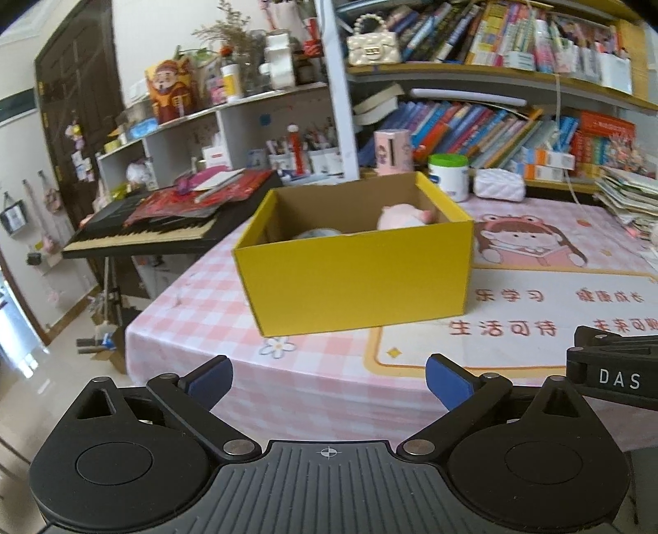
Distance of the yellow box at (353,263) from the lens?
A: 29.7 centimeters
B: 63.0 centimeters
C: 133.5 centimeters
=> A
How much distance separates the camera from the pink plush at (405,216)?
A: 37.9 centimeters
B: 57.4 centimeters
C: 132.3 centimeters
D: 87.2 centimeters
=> A
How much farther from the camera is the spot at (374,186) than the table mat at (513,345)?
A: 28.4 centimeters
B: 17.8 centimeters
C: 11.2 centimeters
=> B
